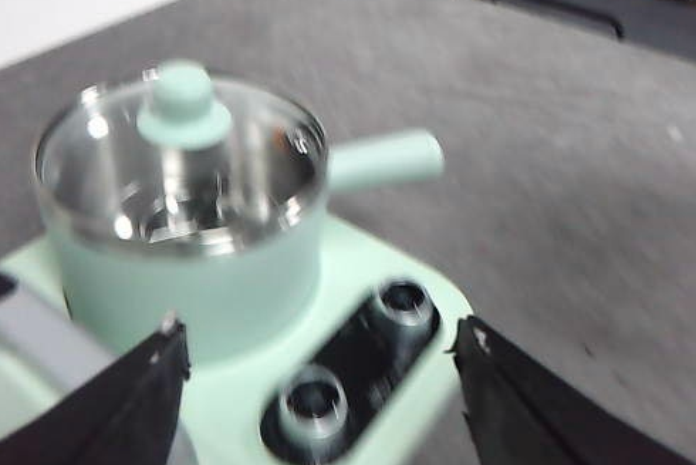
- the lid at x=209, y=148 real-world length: 153 mm
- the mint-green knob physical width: 43 mm
